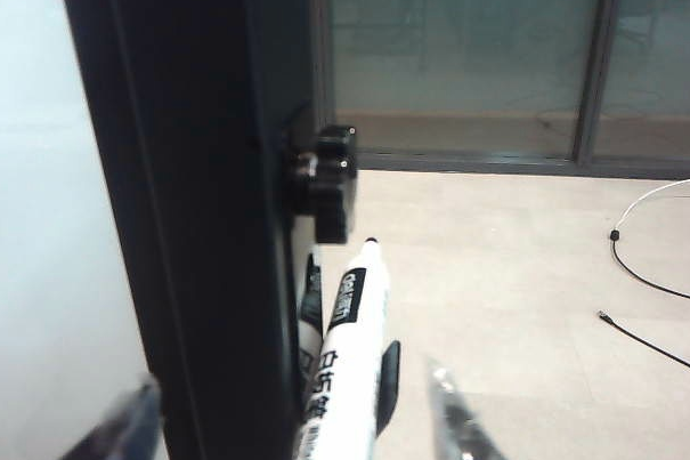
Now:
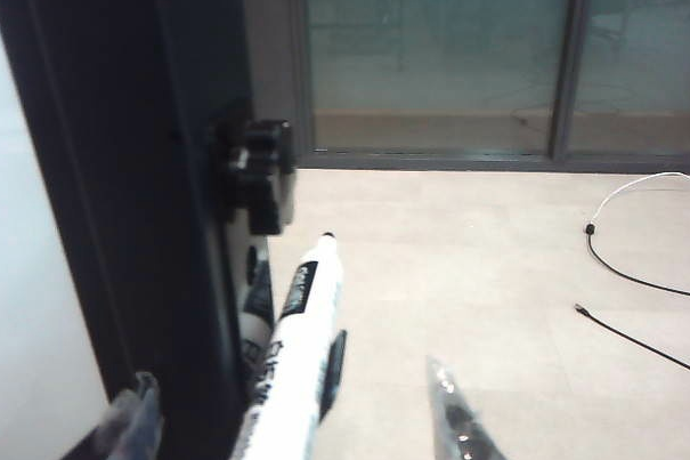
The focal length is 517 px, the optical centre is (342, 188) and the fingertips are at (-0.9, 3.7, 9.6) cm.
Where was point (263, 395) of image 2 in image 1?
[321, 408]
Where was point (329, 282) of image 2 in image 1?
[377, 290]
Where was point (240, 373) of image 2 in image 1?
[297, 383]
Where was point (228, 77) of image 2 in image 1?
[294, 80]
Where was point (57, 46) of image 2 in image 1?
[134, 46]
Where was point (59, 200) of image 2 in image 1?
[118, 191]
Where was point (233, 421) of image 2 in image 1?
[288, 432]
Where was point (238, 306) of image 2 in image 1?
[297, 314]
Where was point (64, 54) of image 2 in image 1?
[141, 55]
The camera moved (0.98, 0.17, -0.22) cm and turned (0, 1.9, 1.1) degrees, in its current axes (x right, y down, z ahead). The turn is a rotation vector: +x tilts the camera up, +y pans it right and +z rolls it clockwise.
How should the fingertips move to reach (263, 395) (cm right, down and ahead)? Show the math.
Match in image 1: (321, 408)
Lens distortion: small
With the camera's turn undone = (321, 408) rotated by (0, -1.9, -1.1) degrees = (308, 409)
Shift in x = 308 − 263 = 45 px
Pixels from centre = 308 − 342 = -34 px
Depth = (focal length × move right − pixels from centre × move ahead) ÷ shift = (517 × 0.98 − (-34) × (-0.22)) ÷ 45 = (506.66 − 7.48) ÷ 45 = 499.18 ÷ 45 = 11.1 cm
Right of the camera = (x − centre x) × depth ÷ focal length = (263 − 342) × 11.1 ÷ 517 = -1.7 cm
Down from the camera = (y − centre y) × depth ÷ focal length = (395 − 188) × 11.1 ÷ 517 = 4.4 cm
From the fingertips = (right, down, depth) − fingertips = (-1.7, 4.4, 11.1) − (-0.9, 3.7, 9.6) = (-0.8, 0.7, 1.5) cm
If I closed now, would that point be between the fingertips? maybe
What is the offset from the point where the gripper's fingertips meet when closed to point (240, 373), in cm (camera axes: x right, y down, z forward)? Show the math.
Match in image 1: (297, 383)
Lens distortion: small
With the camera's turn undone = (297, 383) rotated by (0, -1.9, -1.1) degrees = (283, 385)
Shift in x = 283 − 240 = 43 px
Pixels from centre = 283 − 342 = -59 px
Depth = (focal length × move right − pixels from centre × move ahead) ÷ shift = (517 × 0.98 − (-59) × (-0.22)) ÷ 43 = (506.66 − 12.98) ÷ 43 = 493.68 ÷ 43 = 11.5 cm
Right of the camera = (x − centre x) × depth ÷ focal length = (240 − 342) × 11.5 ÷ 517 = -2.3 cm
Down from the camera = (y − centre y) × depth ÷ focal length = (373 − 188) × 11.5 ÷ 517 = 4.1 cm
From the fingertips = (right, down, depth) − fingertips = (-2.3, 4.1, 11.5) − (-0.9, 3.7, 9.6) = (-1.4, 0.4, 1.9) cm
If I closed now, would that point be between the fingertips? maybe
